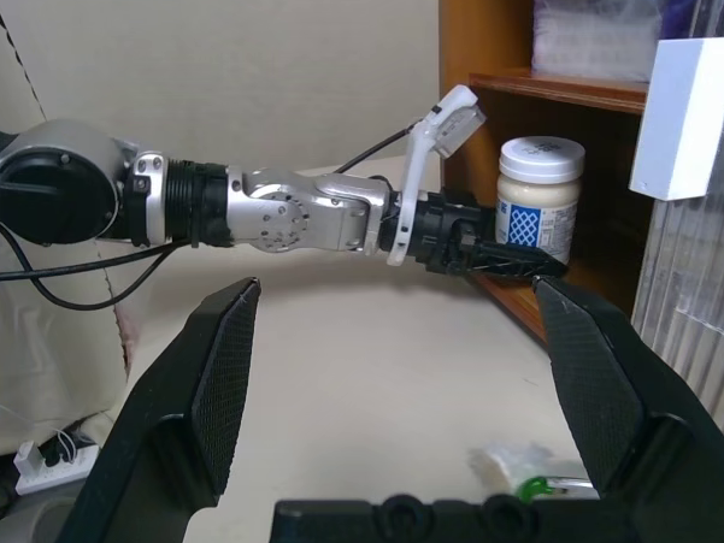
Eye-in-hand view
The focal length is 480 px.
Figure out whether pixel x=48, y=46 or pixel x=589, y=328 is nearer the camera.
pixel x=589, y=328
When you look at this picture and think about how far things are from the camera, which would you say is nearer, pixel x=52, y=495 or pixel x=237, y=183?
pixel x=237, y=183
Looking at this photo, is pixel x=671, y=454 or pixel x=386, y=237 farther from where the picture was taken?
pixel x=386, y=237
